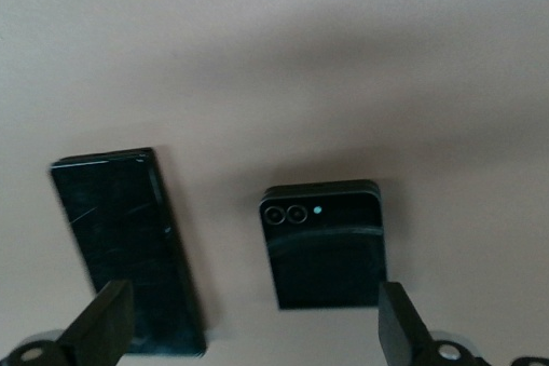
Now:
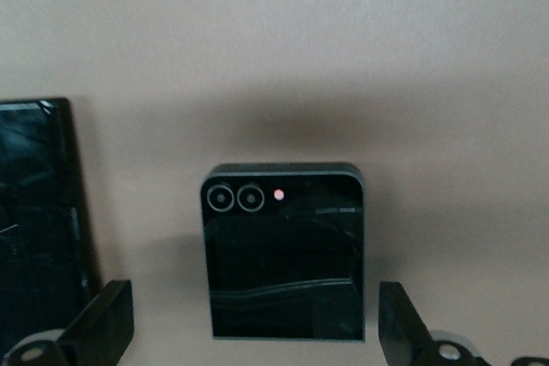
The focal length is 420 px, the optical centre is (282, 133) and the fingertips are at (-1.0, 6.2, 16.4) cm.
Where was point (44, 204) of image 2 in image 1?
[147, 226]
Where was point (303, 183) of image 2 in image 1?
[335, 199]
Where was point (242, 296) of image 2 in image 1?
[298, 282]
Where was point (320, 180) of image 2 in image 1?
[347, 197]
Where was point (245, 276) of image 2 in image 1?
[299, 268]
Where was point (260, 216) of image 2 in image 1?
[305, 226]
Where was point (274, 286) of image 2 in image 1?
[321, 275]
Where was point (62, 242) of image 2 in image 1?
[162, 251]
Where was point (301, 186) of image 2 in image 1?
[333, 202]
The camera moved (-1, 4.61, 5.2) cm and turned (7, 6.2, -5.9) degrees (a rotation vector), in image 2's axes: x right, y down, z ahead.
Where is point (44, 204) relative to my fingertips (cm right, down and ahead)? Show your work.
Match in image 1: (147, 226)
Lens distortion: small
Without the rotation = (147, 226) rotated by (-7, -6.2, 5.9) degrees = (77, 269)
Disparity in y = 269 - 204 = 65 px
Pixels from centre = 269 - 133 = 136 px
Depth = (focal length × move down - pixels from centre × move ahead) / disparity = (420 × 4.61 - 136 × 5.2) / 65 = (1936.2 - 707.2) / 65 = 1229 / 65 = 18.9 cm
Right of the camera = (x - centre x) × depth / focal length = (44 - 282) × 18.9 / 420 = -10.7 cm
Down from the camera = (y - centre y) × depth / focal length = (204 - 133) × 18.9 / 420 = 3.2 cm
Offset = (right, down, depth) - fingertips = (-10.7, 3.2, 18.9) - (-1.0, 6.2, 16.4) = (-9.7, -3.0, 2.5) cm
Between the fingers? no
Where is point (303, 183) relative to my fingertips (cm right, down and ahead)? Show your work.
Match in image 1: (335, 199)
Lens distortion: small
Without the rotation = (335, 199) rotated by (-7, -6.2, 5.9) degrees = (280, 255)
Disparity in y = 255 - 183 = 72 px
Pixels from centre = 255 - 133 = 122 px
Depth = (focal length × move down - pixels from centre × move ahead) / disparity = (420 × 4.61 - 122 × 5.2) / 72 = (1936.2 - 634.4) / 72 = 1301.8 / 72 = 18.1 cm
Right of the camera = (x - centre x) × depth / focal length = (303 - 282) × 18.1 / 420 = 0.9 cm
Down from the camera = (y - centre y) × depth / focal length = (183 - 133) × 18.1 / 420 = 2.2 cm
Offset = (right, down, depth) - fingertips = (0.9, 2.2, 18.1) - (-1.0, 6.2, 16.4) = (1.9, -4.0, 1.7) cm
Between the fingers? no
